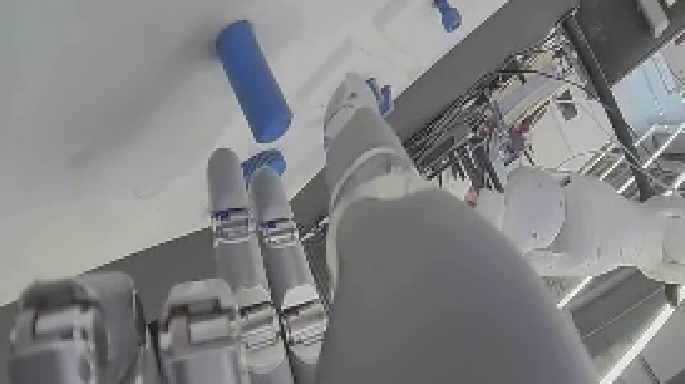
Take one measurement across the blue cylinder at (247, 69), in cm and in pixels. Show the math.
Real span ~ 4.3 cm
Opposite edges: (228, 28), (278, 137)
Apparent span = sqrt((278 - 228)**2 + (137 - 28)**2) = 120 px
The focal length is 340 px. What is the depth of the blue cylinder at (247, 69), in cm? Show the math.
Distance = focal length * real span / apparent span = 340 * 4.3 / 120 = 12.2 cm
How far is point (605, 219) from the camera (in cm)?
38.1
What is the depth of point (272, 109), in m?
0.117
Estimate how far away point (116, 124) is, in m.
0.123
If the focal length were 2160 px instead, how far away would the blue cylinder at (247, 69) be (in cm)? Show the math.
Distance = focal length * real span / apparent span = 2160 * 4.3 / 120 = 77.4 cm
